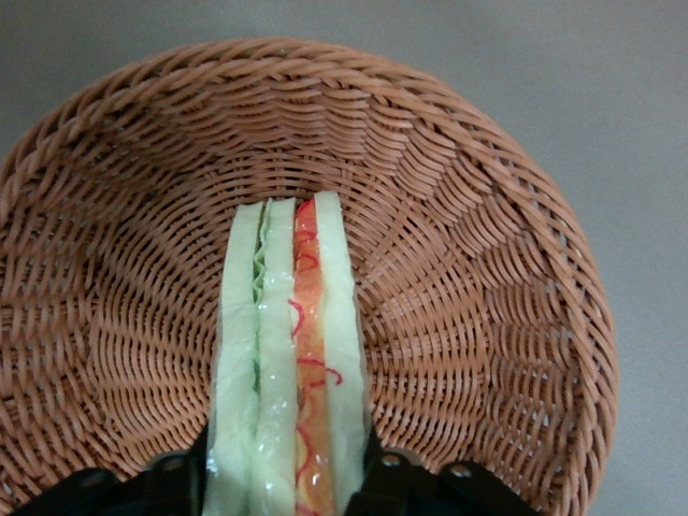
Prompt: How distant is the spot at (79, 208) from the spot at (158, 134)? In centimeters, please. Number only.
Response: 5.3

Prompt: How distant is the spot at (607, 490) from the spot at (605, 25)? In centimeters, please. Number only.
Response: 25.5

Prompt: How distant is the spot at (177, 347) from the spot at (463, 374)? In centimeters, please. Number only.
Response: 15.4

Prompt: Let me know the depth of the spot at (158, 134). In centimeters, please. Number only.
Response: 18.3

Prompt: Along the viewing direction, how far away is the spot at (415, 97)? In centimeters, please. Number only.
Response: 15.9

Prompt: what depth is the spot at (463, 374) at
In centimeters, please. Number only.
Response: 22.0

